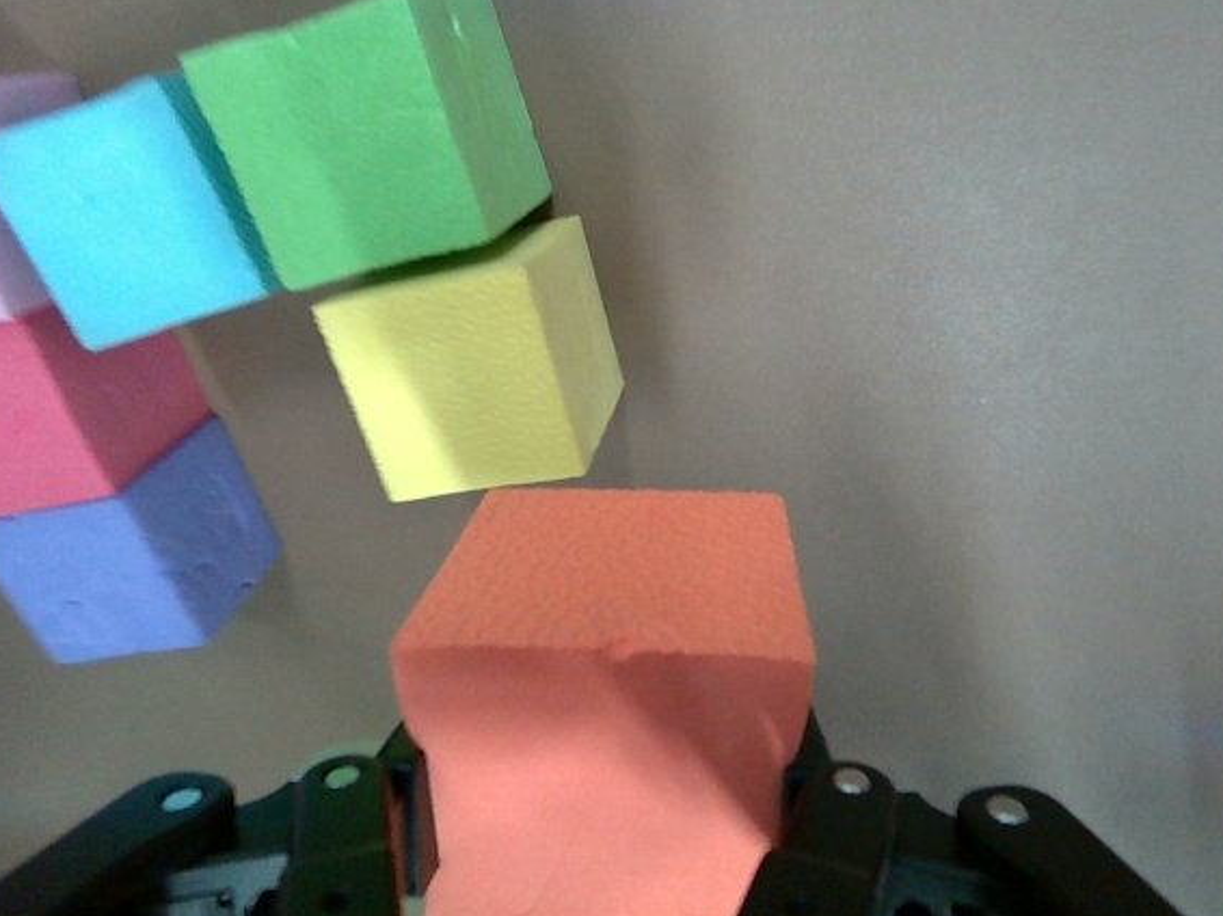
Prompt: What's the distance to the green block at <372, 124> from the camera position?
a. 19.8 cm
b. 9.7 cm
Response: a

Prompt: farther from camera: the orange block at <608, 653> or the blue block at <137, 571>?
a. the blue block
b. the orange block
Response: a

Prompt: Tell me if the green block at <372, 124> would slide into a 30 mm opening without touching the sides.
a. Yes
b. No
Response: b

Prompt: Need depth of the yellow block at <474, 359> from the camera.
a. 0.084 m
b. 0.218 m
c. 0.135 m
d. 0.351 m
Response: b

